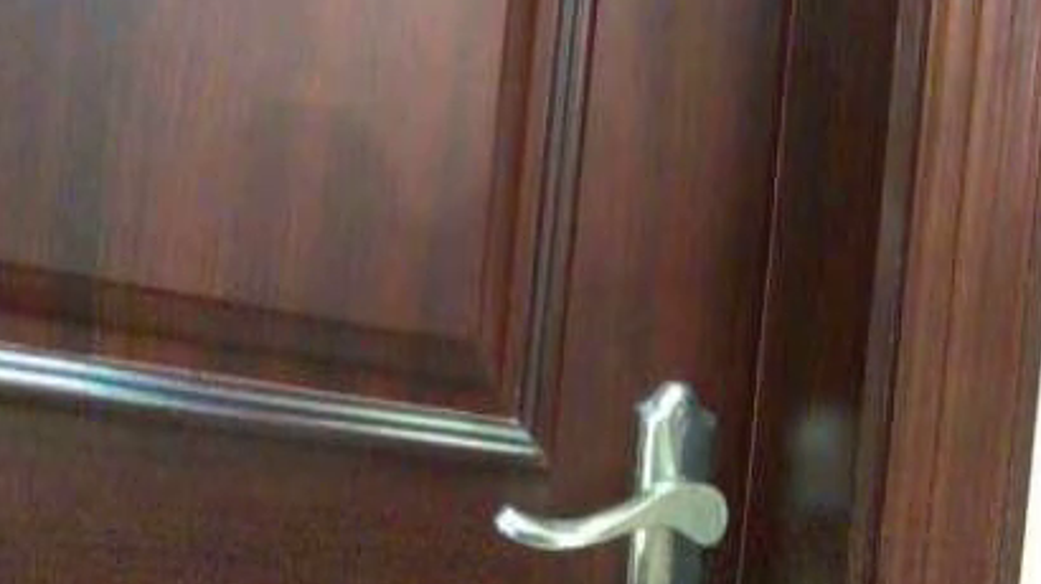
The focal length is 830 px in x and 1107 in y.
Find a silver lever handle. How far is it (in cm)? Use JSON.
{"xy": [689, 509], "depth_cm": 41.6}
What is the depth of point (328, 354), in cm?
42.5
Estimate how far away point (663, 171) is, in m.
0.461
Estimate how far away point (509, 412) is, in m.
0.448
